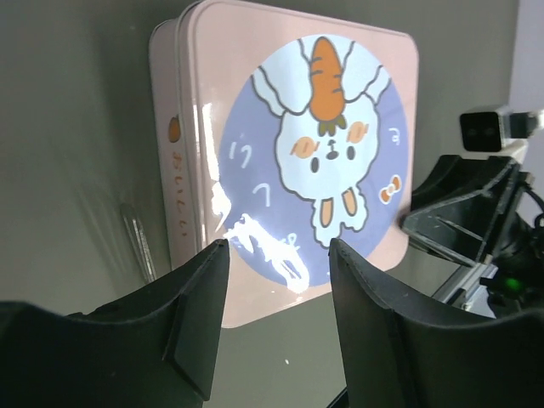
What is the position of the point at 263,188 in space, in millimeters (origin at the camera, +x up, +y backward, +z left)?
(9, -192, 8)

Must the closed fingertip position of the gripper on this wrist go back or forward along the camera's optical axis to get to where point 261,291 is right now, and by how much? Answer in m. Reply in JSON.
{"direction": "forward", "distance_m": 0.060}

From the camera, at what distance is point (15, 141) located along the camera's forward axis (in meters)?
0.163

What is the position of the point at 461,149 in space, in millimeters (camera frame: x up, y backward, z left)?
(83, -492, -276)

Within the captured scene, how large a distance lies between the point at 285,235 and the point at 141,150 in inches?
4.06

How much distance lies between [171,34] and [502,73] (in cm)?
57.9

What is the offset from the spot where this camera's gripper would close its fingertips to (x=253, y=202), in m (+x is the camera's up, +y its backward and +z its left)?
(0.020, -0.042, 0.014)

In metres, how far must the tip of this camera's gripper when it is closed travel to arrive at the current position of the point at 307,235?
0.075

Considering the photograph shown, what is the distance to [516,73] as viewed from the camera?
1.949 ft

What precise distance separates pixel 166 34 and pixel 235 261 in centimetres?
12.6

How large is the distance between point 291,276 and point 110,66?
0.166 m

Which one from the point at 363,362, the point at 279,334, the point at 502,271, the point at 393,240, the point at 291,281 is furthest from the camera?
the point at 502,271

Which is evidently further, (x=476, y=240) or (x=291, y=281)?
(x=476, y=240)

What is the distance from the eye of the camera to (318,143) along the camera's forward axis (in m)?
0.209

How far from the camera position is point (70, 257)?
190 mm

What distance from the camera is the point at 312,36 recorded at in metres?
0.190

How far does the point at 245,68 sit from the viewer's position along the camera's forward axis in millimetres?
169

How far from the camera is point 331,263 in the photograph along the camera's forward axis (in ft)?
0.482

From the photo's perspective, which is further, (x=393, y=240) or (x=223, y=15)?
(x=393, y=240)

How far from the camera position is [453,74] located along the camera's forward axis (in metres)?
0.429

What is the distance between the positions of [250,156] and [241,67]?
0.046 m

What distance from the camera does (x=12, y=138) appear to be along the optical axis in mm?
162

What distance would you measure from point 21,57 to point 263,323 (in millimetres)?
257

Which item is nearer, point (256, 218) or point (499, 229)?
point (256, 218)

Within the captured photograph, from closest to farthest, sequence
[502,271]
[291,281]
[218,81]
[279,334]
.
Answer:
[218,81] → [291,281] → [279,334] → [502,271]

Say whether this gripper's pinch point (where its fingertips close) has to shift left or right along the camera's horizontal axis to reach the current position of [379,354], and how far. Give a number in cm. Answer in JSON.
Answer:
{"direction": "right", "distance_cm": 2.2}

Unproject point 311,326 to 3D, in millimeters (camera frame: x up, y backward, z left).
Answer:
(-130, -352, -37)
